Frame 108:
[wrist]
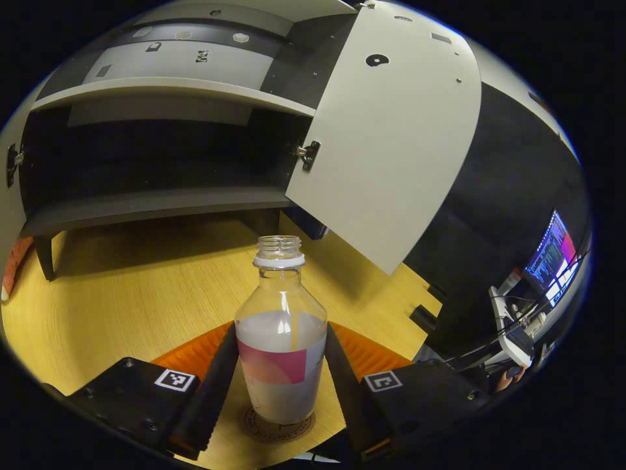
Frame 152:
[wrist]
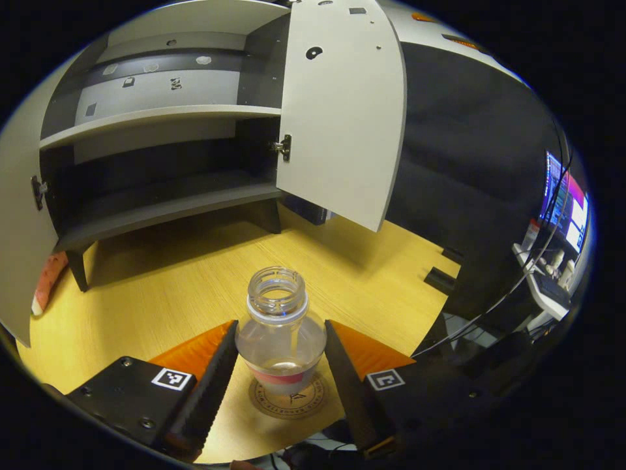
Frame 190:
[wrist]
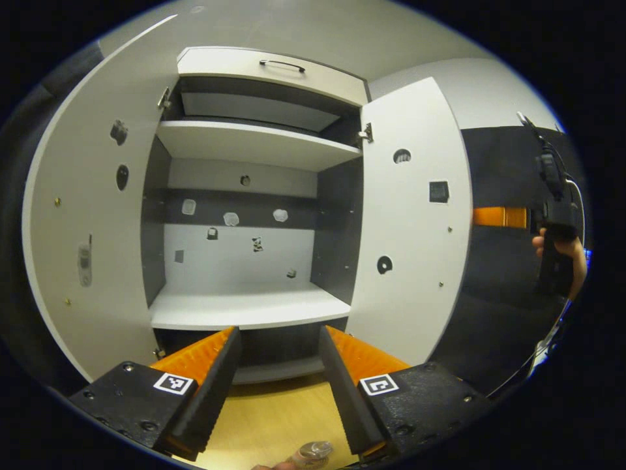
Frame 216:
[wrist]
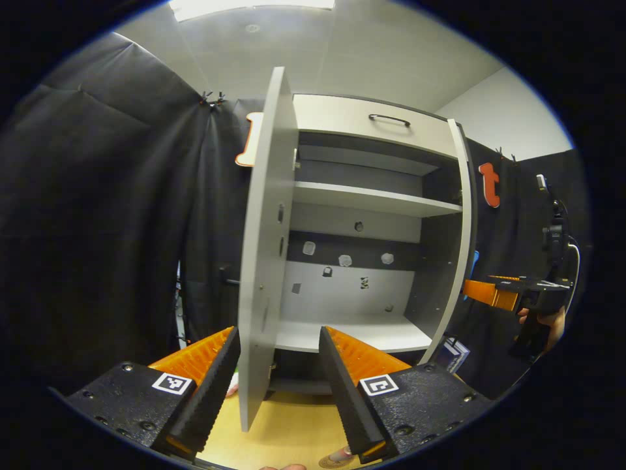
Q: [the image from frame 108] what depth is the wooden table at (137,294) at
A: 197 millimetres
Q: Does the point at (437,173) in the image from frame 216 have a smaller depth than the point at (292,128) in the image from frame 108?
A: No
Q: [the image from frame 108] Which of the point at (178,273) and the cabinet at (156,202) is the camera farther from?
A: The point at (178,273)
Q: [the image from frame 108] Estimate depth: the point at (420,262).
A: 1007 millimetres
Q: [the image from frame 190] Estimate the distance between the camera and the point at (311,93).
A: 415 millimetres
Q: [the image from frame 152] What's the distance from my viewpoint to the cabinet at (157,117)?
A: 209 millimetres
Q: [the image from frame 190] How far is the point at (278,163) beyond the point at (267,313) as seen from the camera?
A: 186 millimetres
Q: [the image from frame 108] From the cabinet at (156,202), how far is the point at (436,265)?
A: 1158 millimetres
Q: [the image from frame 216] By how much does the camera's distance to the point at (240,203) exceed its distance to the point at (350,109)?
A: 353 millimetres
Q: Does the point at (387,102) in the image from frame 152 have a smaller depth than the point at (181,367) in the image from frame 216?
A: No
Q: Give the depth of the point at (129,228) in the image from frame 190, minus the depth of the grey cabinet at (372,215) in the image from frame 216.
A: -518 millimetres
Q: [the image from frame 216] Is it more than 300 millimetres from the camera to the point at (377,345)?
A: Yes
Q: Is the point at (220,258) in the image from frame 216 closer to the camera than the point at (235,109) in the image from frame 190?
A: No
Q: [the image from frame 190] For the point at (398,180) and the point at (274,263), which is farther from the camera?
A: The point at (274,263)
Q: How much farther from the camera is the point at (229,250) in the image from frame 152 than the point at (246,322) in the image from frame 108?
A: 268 millimetres
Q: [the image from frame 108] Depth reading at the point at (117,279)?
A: 194 millimetres
